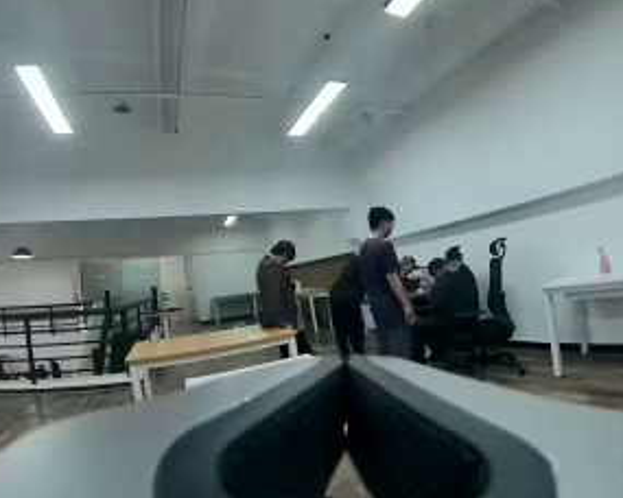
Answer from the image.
Give the depth of point (377, 156) relative to the camera. No need to be exact. Don't use digits. -> four hundred nineteen centimetres
Give the depth of point (90, 186) relative to the camera. No need to be exact. Don't use digits. -> three hundred fifty-two centimetres
Give the depth of point (582, 70) relative to the camera. No need to be exact. Don't use digits. -> one hundred seventy-four centimetres
Give the depth of point (409, 219) relative to the camera. No need to be exact. Don't use digits. -> three hundred eighty centimetres
Give the depth of point (217, 57) relative to the camera. No need to be exact. Don't use digits. -> two hundred seventy-five centimetres
Give the depth of point (534, 22) relative to the camera. No need to be exact. Don't use digits. -> one hundred ninety-six centimetres
